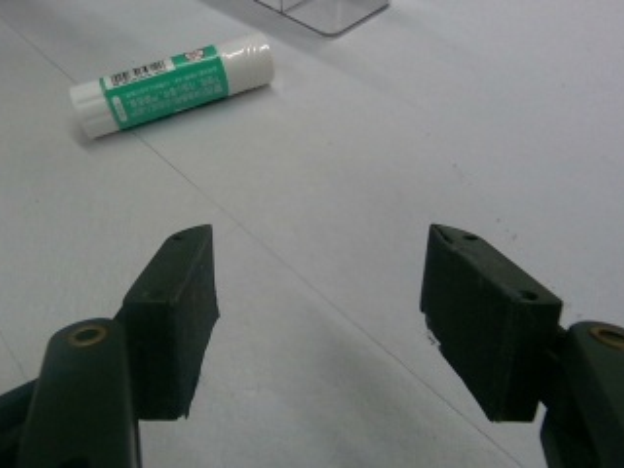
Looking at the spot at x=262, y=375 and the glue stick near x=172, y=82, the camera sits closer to the spot at x=262, y=375.
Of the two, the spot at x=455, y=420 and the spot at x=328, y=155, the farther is the spot at x=328, y=155.
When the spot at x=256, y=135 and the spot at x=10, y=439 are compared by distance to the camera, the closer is the spot at x=10, y=439.
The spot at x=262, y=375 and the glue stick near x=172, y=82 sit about 13.9cm from each other.
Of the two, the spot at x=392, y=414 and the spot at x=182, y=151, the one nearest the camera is the spot at x=392, y=414.
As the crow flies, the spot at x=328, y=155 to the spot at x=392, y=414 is 11.3cm.
